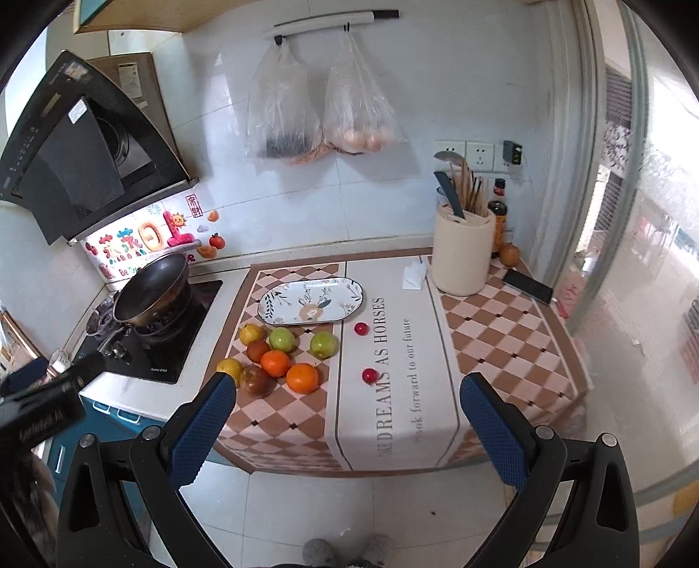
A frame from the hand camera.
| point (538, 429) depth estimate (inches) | 2.5 |
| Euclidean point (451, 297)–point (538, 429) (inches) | 25.0 |
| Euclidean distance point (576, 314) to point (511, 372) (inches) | 14.8 |
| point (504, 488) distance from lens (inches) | 32.9 |
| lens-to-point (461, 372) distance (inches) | 20.0 |
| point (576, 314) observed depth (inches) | 23.6 |
